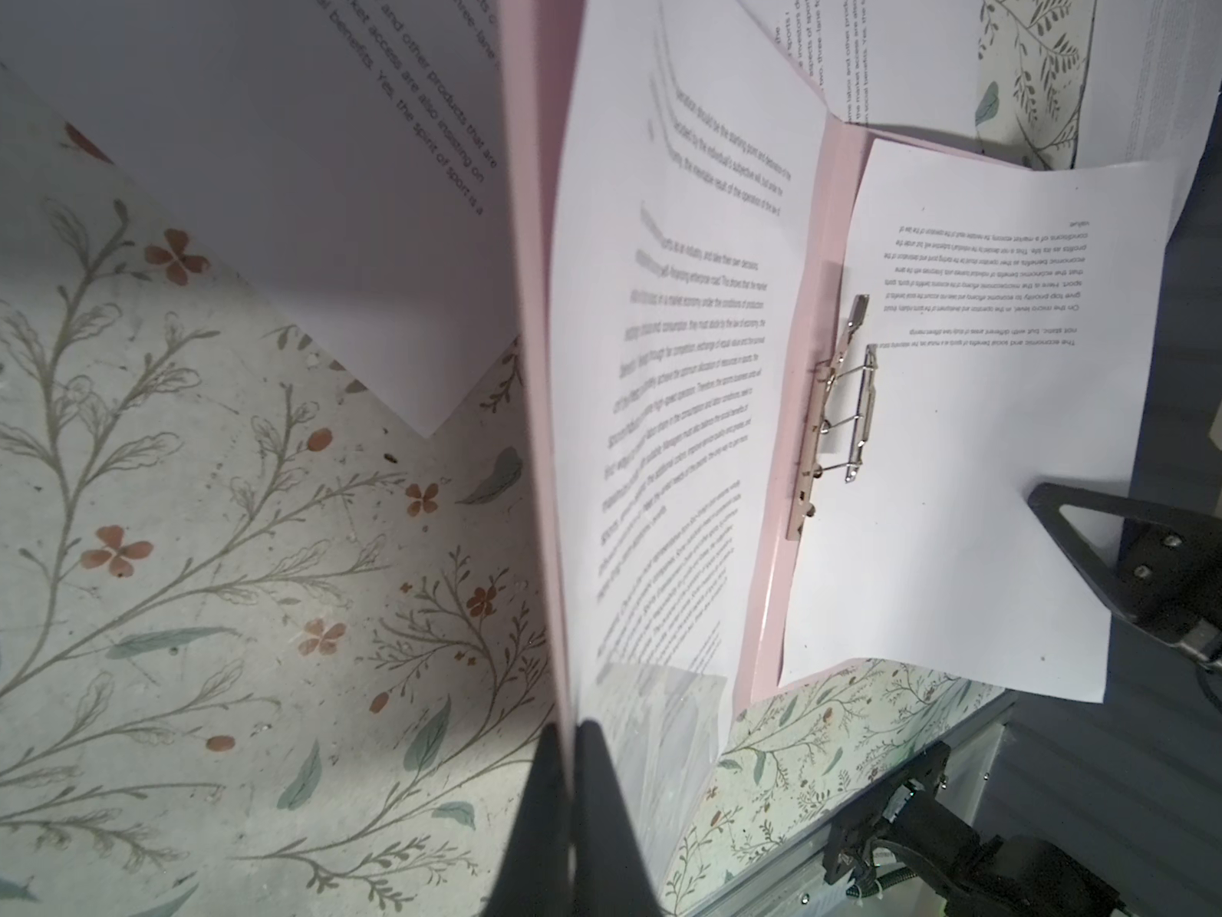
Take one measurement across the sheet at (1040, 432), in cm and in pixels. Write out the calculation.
Actual span ~ 15.9 cm
Edge pixels: (873, 409), (1134, 446)
Span in the image = sqrt((1134 - 873)**2 + (446 - 409)**2) = 264 px
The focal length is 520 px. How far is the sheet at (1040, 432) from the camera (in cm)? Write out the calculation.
Depth = focal length * actual span / span in the image = 520 * 15.9 / 264 = 31.3 cm
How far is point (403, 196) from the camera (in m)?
0.154
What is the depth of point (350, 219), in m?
0.149
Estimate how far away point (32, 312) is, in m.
0.121
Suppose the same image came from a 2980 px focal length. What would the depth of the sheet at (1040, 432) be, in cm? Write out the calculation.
Depth = focal length * actual span / span in the image = 2980 * 15.9 / 264 = 179.5 cm
